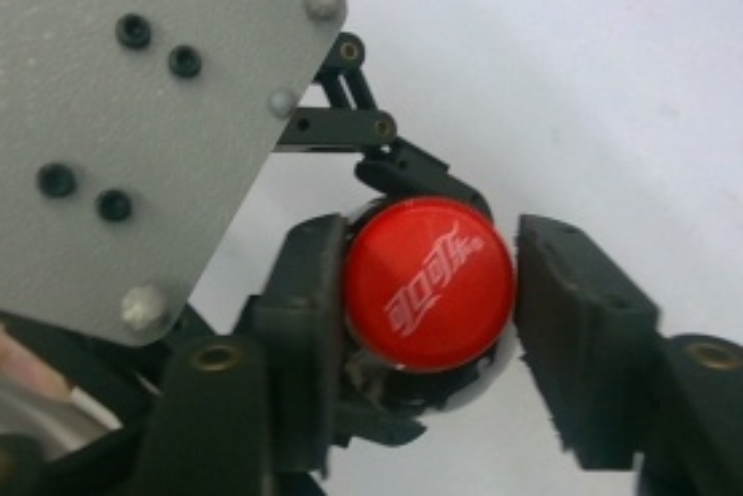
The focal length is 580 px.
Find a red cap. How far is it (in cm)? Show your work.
Pixel: (430, 274)
Edge pixels: (429, 199), (429, 368)
Size in pixels = 368 - 199 = 169 px
Real size: about 2.9 cm
Depth = focal length * real size / size in pixels = 580 * 2.9 / 169 = 10.0 cm
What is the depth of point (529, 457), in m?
0.300
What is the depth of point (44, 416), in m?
0.302
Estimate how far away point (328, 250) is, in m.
0.093
